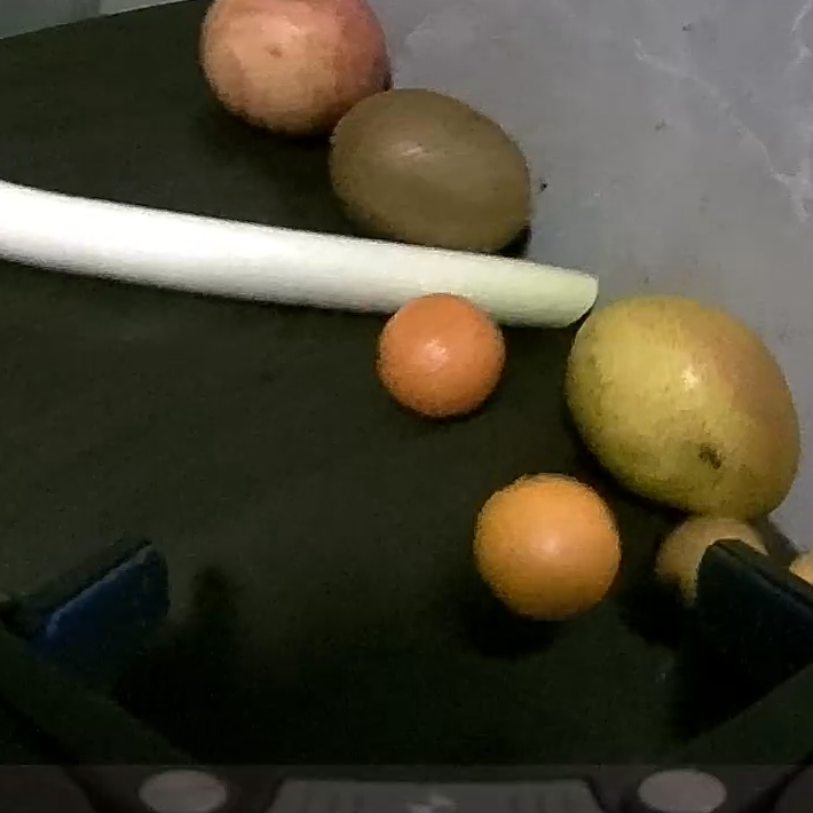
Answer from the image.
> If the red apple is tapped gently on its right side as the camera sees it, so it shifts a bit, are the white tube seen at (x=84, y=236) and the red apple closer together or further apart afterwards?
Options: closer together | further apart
closer together
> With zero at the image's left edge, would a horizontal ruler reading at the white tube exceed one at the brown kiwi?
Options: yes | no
no
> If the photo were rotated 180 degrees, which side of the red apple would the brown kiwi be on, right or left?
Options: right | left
left
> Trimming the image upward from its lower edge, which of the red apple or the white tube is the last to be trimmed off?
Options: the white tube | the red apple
the red apple
